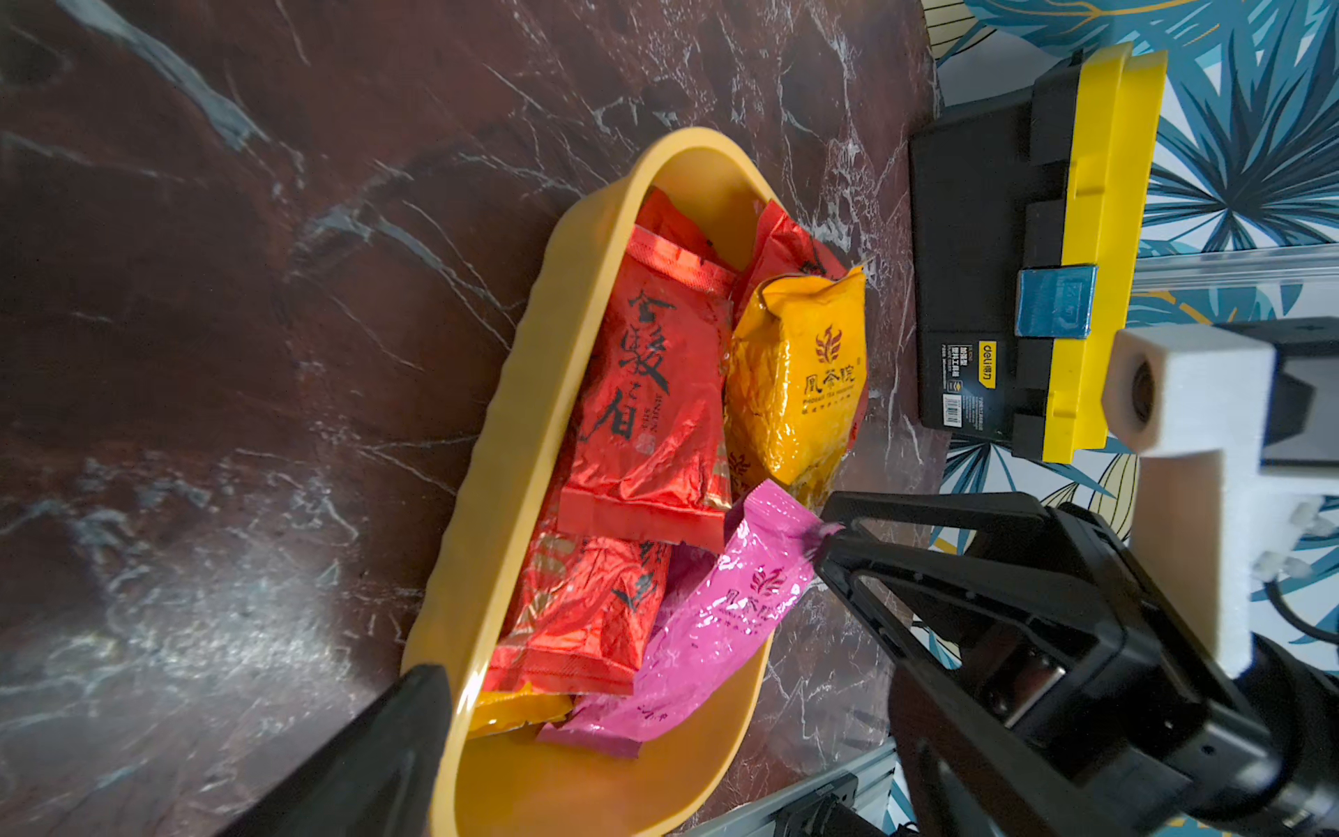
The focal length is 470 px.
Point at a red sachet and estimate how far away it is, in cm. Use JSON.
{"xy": [648, 483], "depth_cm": 13.6}
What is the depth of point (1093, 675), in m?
0.13
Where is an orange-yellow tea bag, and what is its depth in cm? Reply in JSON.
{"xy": [797, 344], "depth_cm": 15.8}
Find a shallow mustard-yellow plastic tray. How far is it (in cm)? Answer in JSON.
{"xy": [513, 786], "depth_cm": 17.4}
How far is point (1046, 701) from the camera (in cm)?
14.1
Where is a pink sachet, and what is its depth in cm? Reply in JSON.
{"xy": [732, 594], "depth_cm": 17.1}
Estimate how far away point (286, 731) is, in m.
0.15
